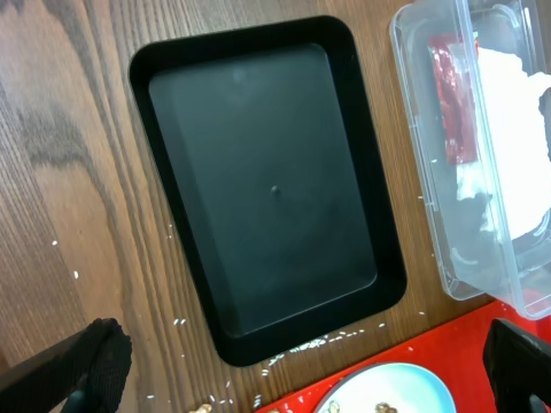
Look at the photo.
Depth estimate for the spot at (210, 364), please. Give it in cm.
35.3
What is the Euclidean distance between the spot at (0, 246) and the spot at (22, 45), in cm?
15.7
Tell me the distance between the camera and the spot at (476, 56). Give it in cm.
28.3
Please estimate how far the spot at (363, 155) lies from the spot at (535, 124). Give it in cm.
21.9
distance from the spot at (210, 364) to the spot at (414, 270), in cm?
23.1
